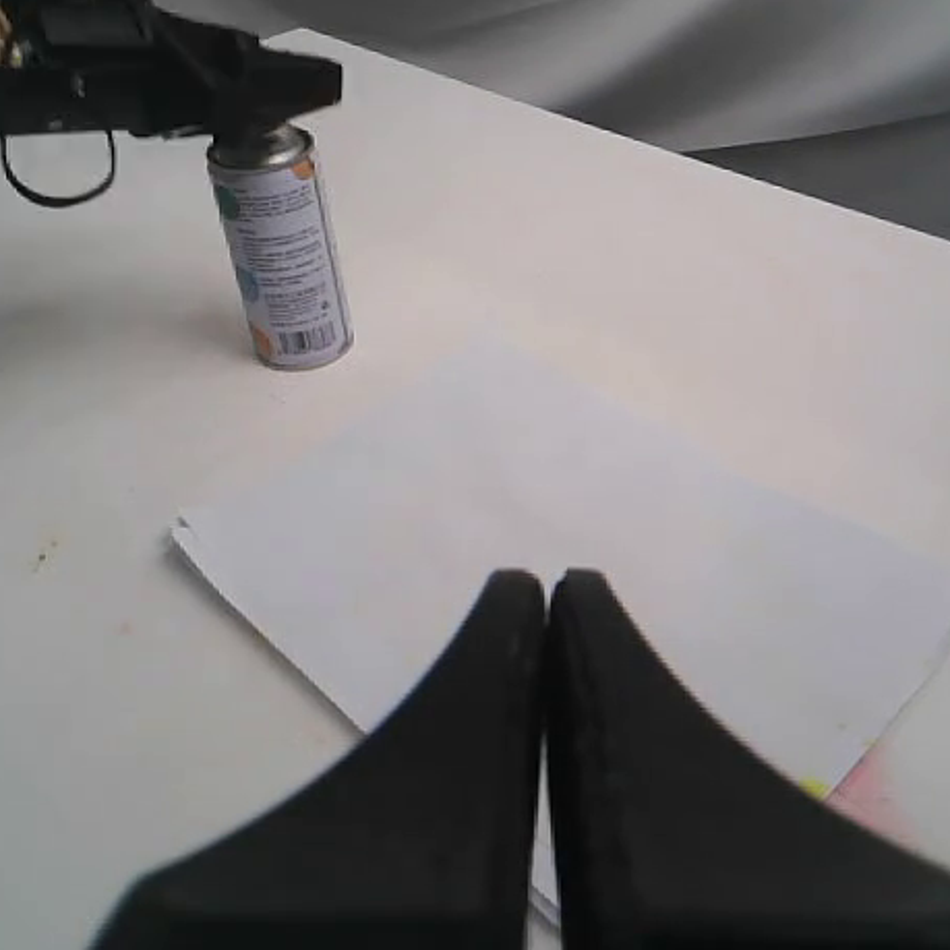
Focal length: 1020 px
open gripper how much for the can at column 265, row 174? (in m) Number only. 0.056
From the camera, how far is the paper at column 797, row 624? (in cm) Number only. 44.2
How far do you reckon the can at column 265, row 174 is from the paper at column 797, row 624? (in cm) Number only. 34.4
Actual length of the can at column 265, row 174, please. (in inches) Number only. 5.5
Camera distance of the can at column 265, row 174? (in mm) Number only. 532
